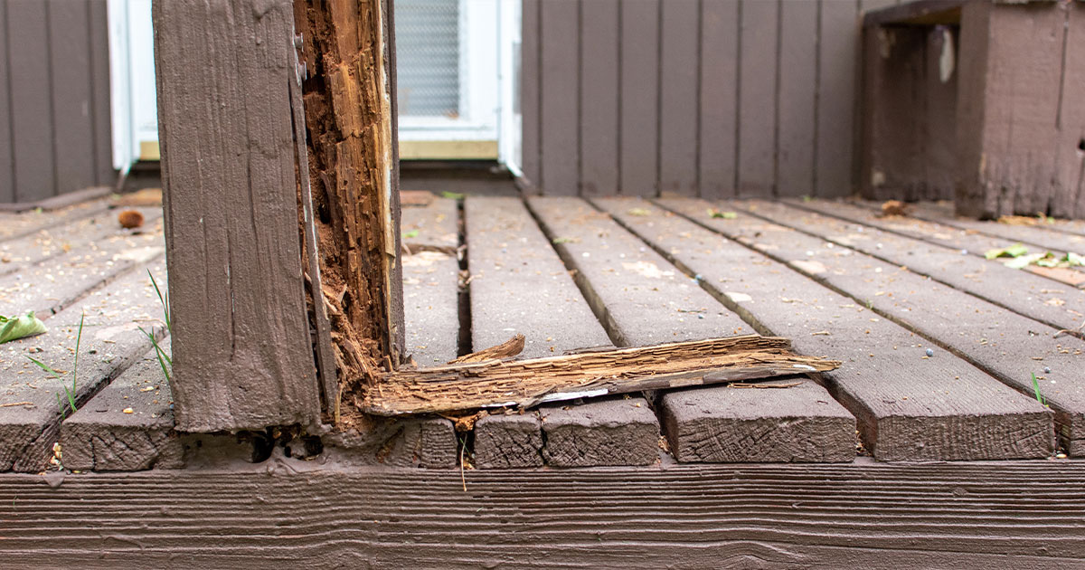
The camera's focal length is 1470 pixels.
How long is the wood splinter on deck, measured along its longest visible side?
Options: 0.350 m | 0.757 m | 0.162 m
0.350 m
